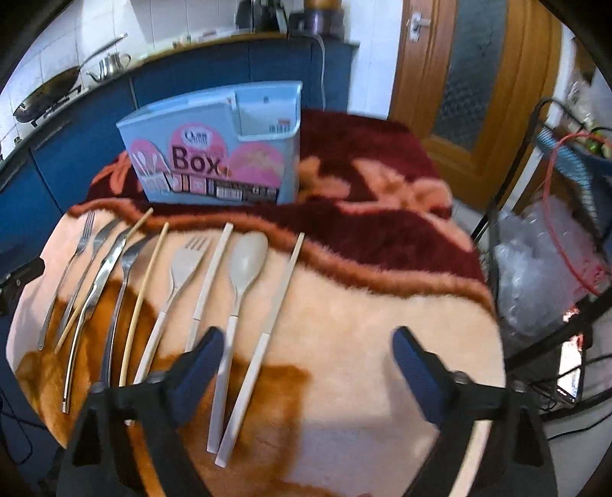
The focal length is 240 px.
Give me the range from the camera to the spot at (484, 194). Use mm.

It's roughly 1026 millimeters from the lens.

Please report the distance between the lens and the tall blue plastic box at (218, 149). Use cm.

17.1 centimeters.

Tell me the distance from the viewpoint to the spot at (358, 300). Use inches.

Roughly 6.2 inches from the viewpoint.

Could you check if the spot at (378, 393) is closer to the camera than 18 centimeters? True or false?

True

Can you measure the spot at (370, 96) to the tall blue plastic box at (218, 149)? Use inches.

That's roughly 56.3 inches.

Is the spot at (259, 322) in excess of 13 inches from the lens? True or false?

False

